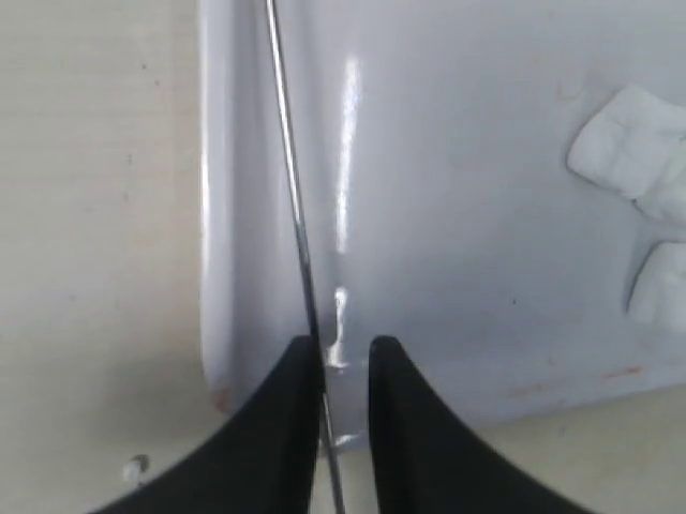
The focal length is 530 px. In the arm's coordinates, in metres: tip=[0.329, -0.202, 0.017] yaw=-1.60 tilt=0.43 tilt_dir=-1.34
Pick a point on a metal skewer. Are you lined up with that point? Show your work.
Metal skewer: pixel (274, 36)
Spot straight below the gripper: (317, 338)
Error right in the image ≈ -0.009 m
Error up in the image ≈ 0.074 m
Image right, in the arm's axes = (cos(yaw), sin(yaw)) = (cos(-1.60), sin(-1.60)) = (-0.029, -1.000)
Image up, in the arm's axes = (-sin(yaw), cos(yaw)) = (1.000, -0.029)
Move = error right · image right + error up · image up = -0.009 · (-0.029, -1.000) + 0.074 · (1.000, -0.029) = (0.074, 0.007) m
New position = tip + move = (0.329, -0.202) + (0.074, 0.007) = (0.403, -0.195) m
Length of the move = √(0.074² + 0.007²) = 0.074 m
Lined up (within 0.02 m)? 0.074 ≥ 0.02, so no
